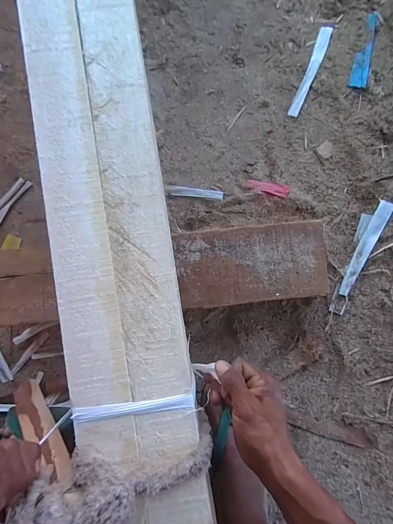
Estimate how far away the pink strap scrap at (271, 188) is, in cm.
54.0
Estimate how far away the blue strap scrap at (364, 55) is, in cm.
53.8
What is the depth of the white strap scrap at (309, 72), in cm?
55.3
